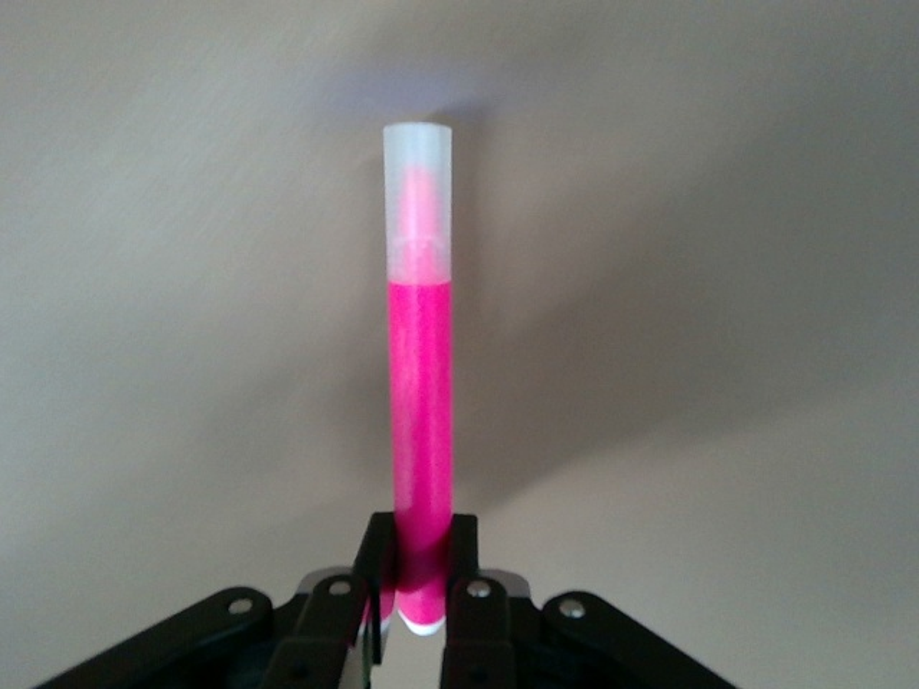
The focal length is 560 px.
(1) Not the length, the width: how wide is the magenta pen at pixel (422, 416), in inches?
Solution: 0.6
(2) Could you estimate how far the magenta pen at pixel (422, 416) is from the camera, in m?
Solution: 0.132
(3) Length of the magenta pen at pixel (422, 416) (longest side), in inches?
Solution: 5.0
